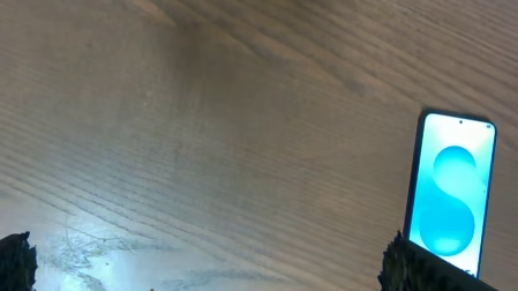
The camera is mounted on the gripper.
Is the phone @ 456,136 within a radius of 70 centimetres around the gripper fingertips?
yes

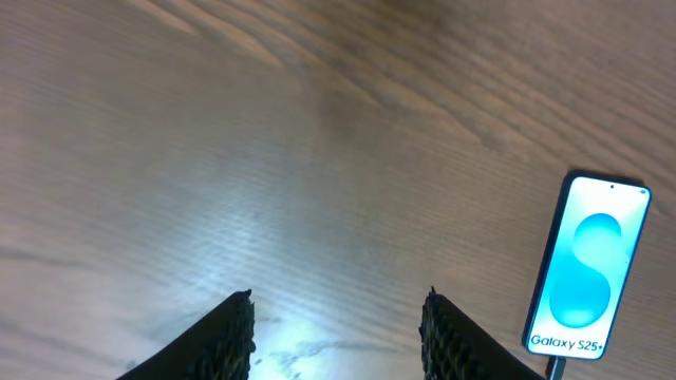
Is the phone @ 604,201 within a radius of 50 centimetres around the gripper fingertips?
yes

